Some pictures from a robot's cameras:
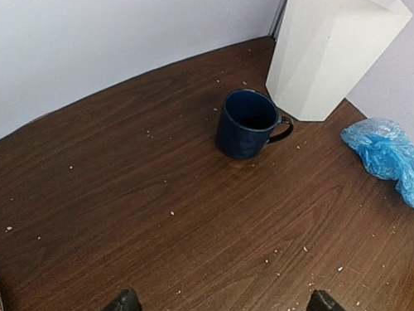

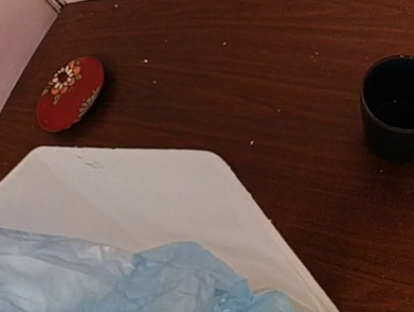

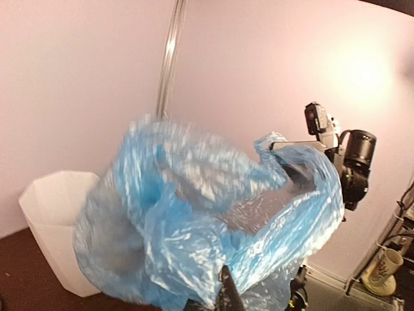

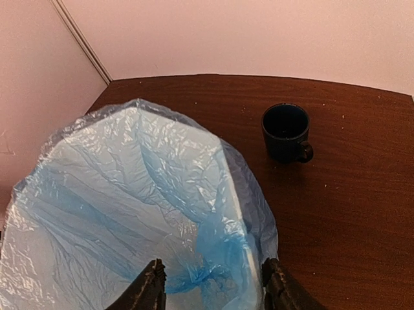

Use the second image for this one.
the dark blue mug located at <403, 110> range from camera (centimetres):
35.8
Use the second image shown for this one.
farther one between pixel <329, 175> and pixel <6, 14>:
pixel <6, 14>
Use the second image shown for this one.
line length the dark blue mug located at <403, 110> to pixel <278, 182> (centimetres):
16.6
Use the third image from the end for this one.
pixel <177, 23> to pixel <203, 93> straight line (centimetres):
17.3
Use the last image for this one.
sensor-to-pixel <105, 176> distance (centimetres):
19.4
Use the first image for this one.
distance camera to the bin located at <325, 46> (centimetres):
39.4
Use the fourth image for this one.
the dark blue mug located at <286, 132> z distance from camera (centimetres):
43.5
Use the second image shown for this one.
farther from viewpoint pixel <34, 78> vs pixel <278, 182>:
pixel <34, 78>
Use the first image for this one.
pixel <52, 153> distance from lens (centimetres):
41.7
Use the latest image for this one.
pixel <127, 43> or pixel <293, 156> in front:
pixel <293, 156>
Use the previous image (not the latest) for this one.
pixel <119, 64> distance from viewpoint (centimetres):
70.5
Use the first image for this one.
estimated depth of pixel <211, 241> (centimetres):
37.8
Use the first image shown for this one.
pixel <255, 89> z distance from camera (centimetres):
58.5
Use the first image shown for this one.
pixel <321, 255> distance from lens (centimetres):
38.5
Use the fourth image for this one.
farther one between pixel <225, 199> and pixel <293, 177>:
pixel <293, 177>
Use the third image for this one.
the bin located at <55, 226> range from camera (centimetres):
31.4
